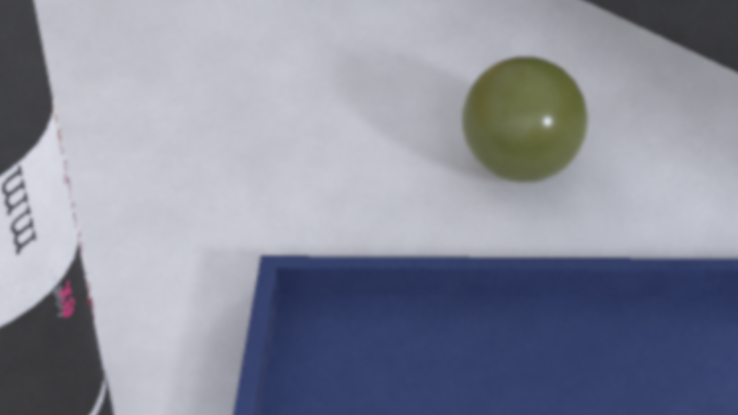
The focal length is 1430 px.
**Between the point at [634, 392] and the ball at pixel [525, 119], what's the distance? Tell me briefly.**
Around 13.0 cm.

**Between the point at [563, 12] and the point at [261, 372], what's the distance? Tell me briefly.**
Around 30.7 cm.

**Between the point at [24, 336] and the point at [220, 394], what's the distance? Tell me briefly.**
Around 12.4 cm.

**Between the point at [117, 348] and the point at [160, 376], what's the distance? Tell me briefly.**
Around 2.5 cm.

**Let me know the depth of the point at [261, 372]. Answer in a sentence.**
I'd estimate 54.3 cm.

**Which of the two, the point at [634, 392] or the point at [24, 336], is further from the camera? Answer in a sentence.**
The point at [634, 392] lies farther out.

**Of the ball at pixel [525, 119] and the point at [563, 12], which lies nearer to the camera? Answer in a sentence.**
The ball at pixel [525, 119] sits closer.

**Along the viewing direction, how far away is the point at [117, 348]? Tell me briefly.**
57.6 cm, roughly.

